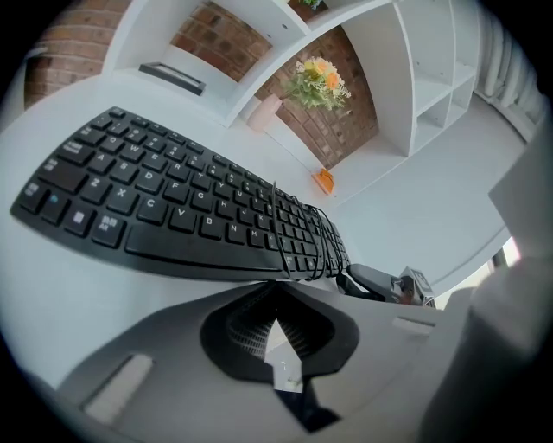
**camera to the surface at <375, 279> distance pls
A: 16.8 centimetres
B: 7.2 centimetres
C: 11.0 centimetres**
A

**Work out whether the surface at <250, 122> or the surface at <276, 138> is the more distant one.
A: the surface at <250, 122>
B: the surface at <276, 138>**
B

**Give the depth of the surface at <256, 136> relative to the camera.
A: 72.9 centimetres
B: 35.5 centimetres
C: 149.5 centimetres**
B

**how far away is the surface at <257, 102> from the camera in this shot
A: 67.1 centimetres
B: 37.9 centimetres**
B

**In this picture, how far from the camera is the surface at <390, 242>?
A: 54.4 centimetres
B: 35.6 centimetres**
A

**So how far away from us is the surface at <372, 245> in this picture?
A: 60.2 centimetres
B: 100.9 centimetres**
A

**Kindly provide the distance between the surface at <372, 245> and the surface at <257, 102>.
A: 57.7 centimetres
B: 84.2 centimetres**
B

